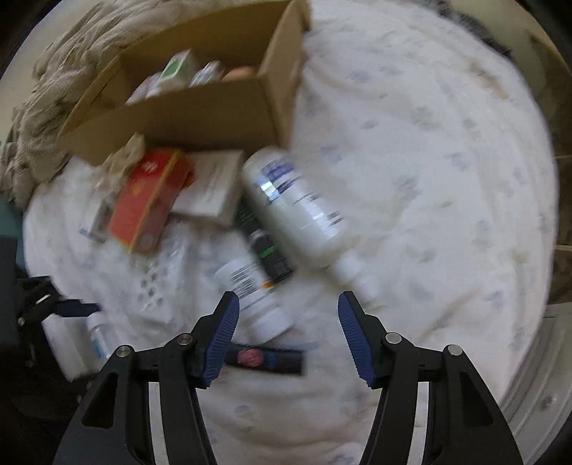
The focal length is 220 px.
Find the distance between the point at (343, 118) and the camera.
A. 0.19 m B. 0.10 m
A.
Distance between the point at (392, 243) and the point at (152, 243) please
A. 0.18 m B. 0.11 m
A.
Okay, the point at (295, 108) versus the point at (246, 263): which one's closer to the camera?
A. the point at (246, 263) B. the point at (295, 108)
A.
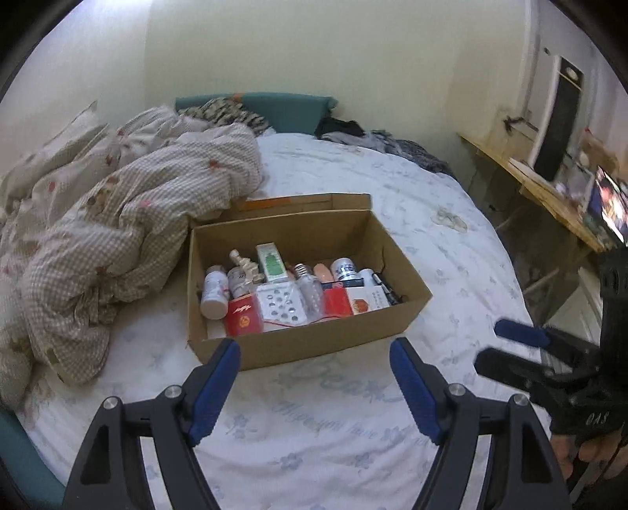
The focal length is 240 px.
Find the distance between the point at (276, 159) and the camera.
A. 0.52 m B. 0.76 m
B.
Distance between the point at (192, 114) and the point at (271, 144) please
A. 0.42 m B. 0.23 m
A.
Okay, the point at (208, 332) versus the point at (204, 375): which one's closer to the camera?
A. the point at (208, 332) B. the point at (204, 375)
B.
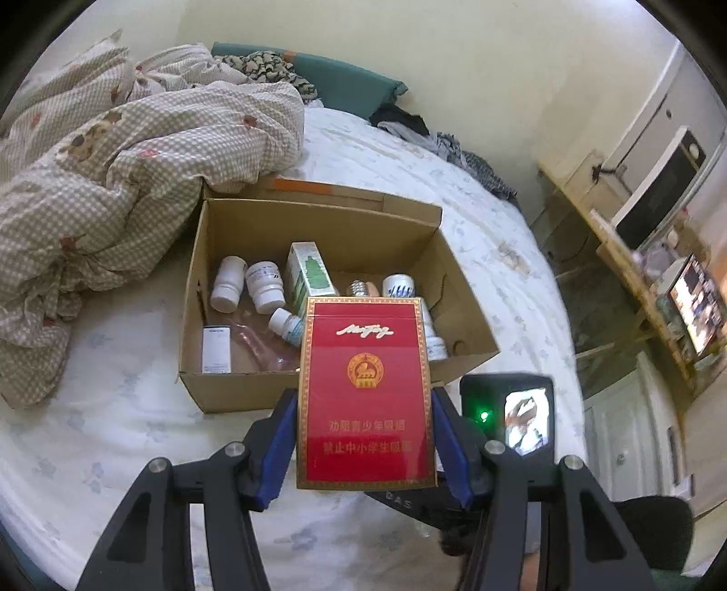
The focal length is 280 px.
Find the distance between the point at (330, 432) and the camera.
A. 0.10 m B. 0.22 m C. 0.02 m D. 0.05 m
A.
Distance between the point at (330, 432) and the point at (480, 195) please
A. 0.89 m B. 0.45 m
A.
Okay, the point at (374, 326) versus the point at (585, 318): which one's closer to the camera?
A. the point at (374, 326) B. the point at (585, 318)
A.
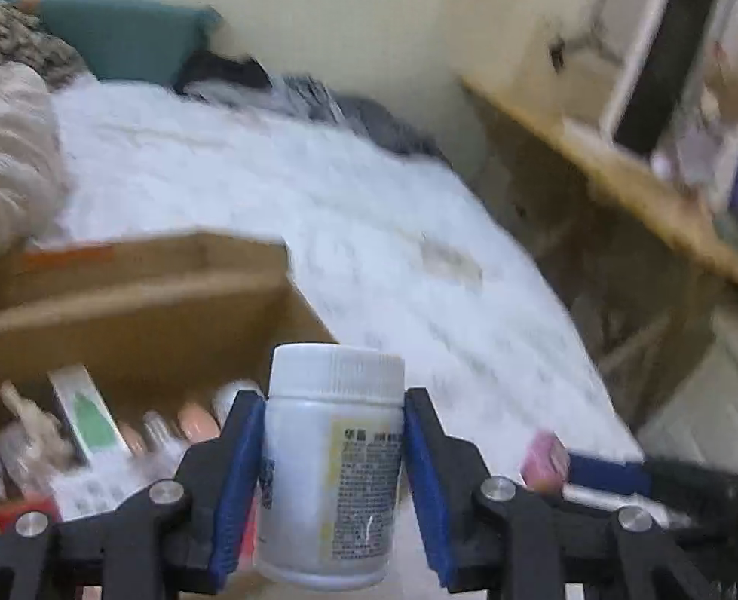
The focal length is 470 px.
Find the distance between the point at (230, 349) and the camera.
A. 0.08 m B. 0.17 m C. 0.74 m D. 0.35 m
D.
Distance between the point at (698, 151) and the point at (481, 148) please
A. 1.06 m B. 0.61 m
B.
Okay, the point at (698, 151) versus the point at (463, 510): which one's closer to the camera?
A. the point at (698, 151) B. the point at (463, 510)
B.
